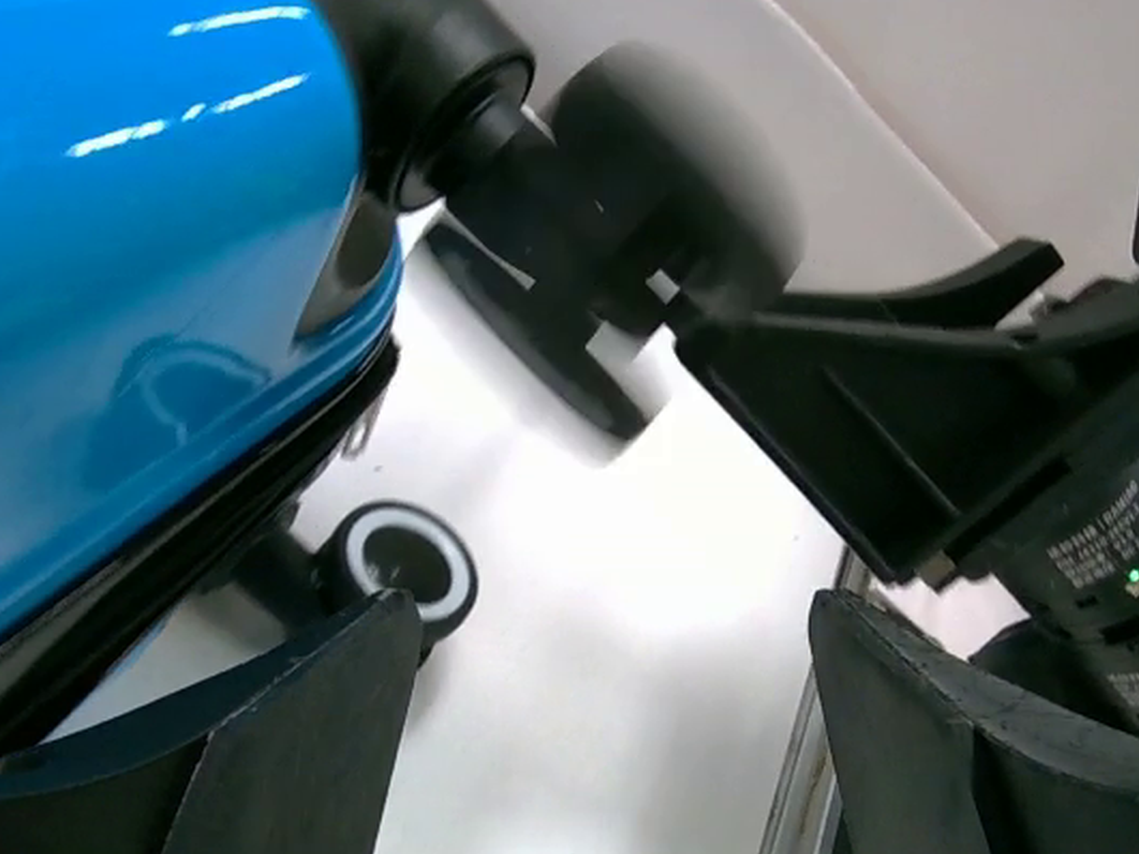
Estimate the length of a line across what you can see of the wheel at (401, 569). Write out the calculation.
Physical size: about 5.5 cm
Edges: (335, 534), (471, 608)
Size in the image = sqrt((471 - 335)^2 + (608 - 534)^2) = 155 px
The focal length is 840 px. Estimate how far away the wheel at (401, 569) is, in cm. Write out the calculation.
Distance from the camera = focal length * physical size / size in the image = 840 * 5.5 / 155 = 29.8 cm
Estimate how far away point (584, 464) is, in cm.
43.3
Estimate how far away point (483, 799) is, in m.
0.316
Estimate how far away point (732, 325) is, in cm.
19.2
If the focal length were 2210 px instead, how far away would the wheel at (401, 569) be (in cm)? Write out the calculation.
Distance from the camera = focal length * physical size / size in the image = 2210 * 5.5 / 155 = 78.4 cm
